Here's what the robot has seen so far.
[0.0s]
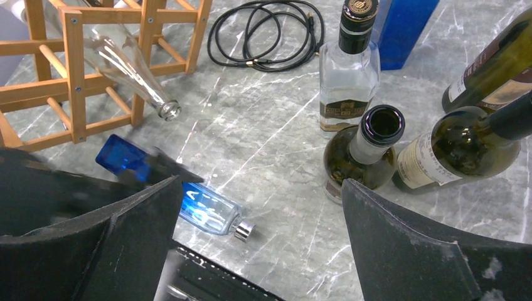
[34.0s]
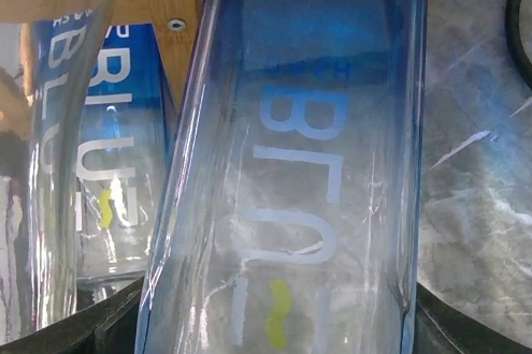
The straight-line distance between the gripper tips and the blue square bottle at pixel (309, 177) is five centimetres.
